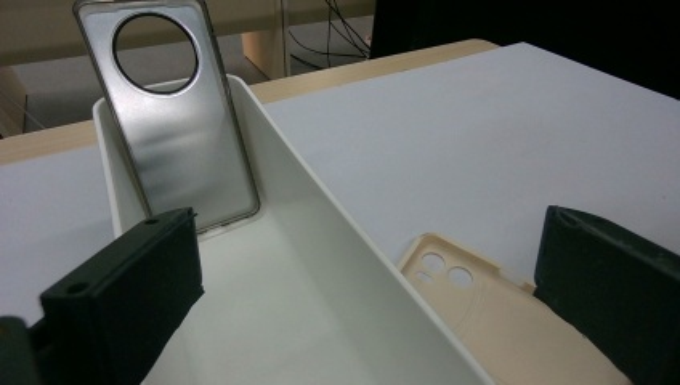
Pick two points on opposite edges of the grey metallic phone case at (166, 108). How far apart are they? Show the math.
True size: about 7.7 cm
Edges: (118, 122), (229, 90)
Apparent size = sqrt((229 - 118)^2 + (122 - 90)^2) = 116 px
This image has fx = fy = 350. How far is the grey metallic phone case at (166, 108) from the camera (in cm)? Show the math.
Depth = focal length * true size / apparent size = 350 * 7.7 / 116 = 23.2 cm
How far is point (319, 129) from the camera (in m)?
0.388
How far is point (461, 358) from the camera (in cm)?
11.8
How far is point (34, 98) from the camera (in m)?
1.707
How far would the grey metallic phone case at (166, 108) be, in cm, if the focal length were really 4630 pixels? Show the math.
Depth = focal length * true size / apparent size = 4630 * 7.7 / 116 = 307.3 cm
